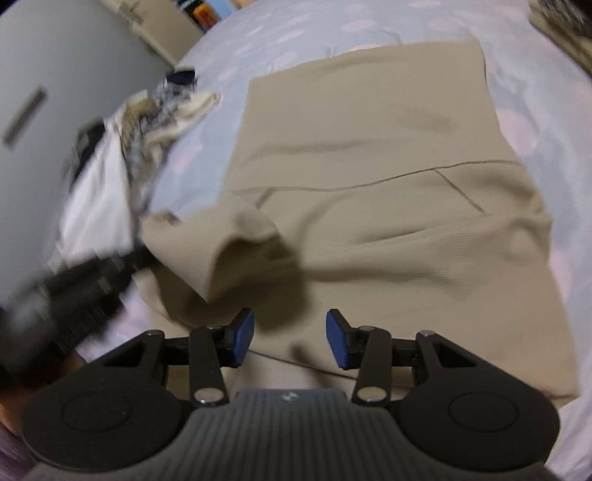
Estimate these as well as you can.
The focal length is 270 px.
Question: please estimate depth for the spot at pixel (x=180, y=439)
a: 1.1 inches
b: 1.6 inches
Answer: b

Question: Is it the case that the spot at pixel (x=209, y=108) is closer to the camera than the spot at pixel (x=136, y=88)?
a: No
b: Yes
Answer: b

Question: How far is the spot at pixel (x=138, y=217) from me, looking through this camera?
a: 36.7 inches
b: 17.4 inches
Answer: b

Question: Of the spot at pixel (x=137, y=78) and the spot at pixel (x=221, y=74), which has the smaller depth?
a: the spot at pixel (x=221, y=74)
b: the spot at pixel (x=137, y=78)
Answer: a

Question: What's the camera's distance to the spot at pixel (x=122, y=93)?
a: 212.6 inches
b: 51.7 inches
c: 104.9 inches
d: 25.5 inches
Answer: b

